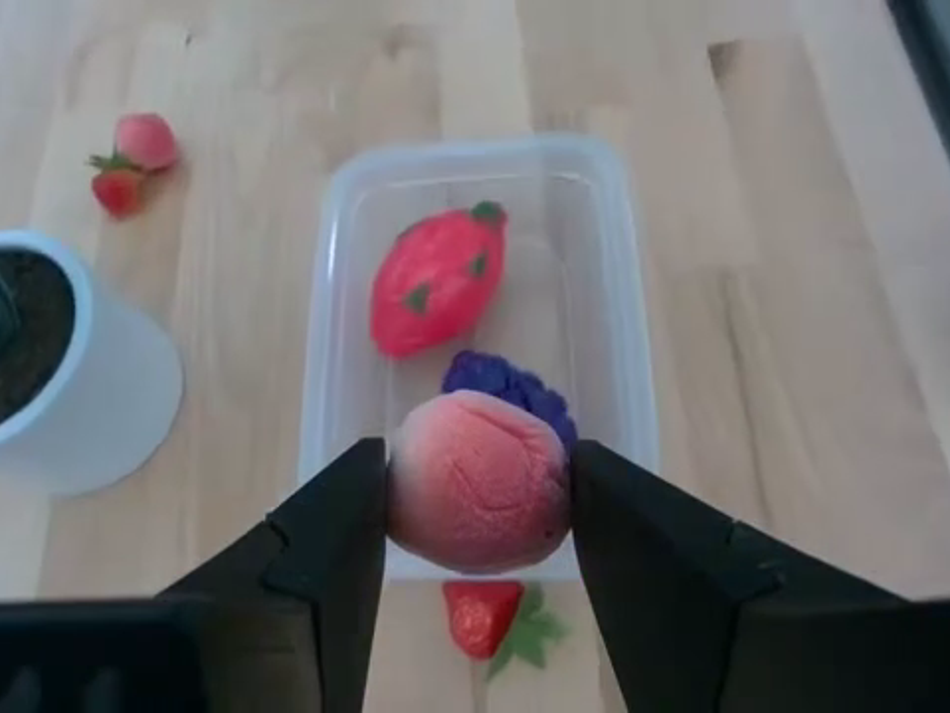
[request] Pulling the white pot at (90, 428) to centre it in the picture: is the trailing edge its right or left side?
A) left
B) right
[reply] A)
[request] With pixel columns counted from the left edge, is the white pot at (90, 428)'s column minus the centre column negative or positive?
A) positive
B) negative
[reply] B)
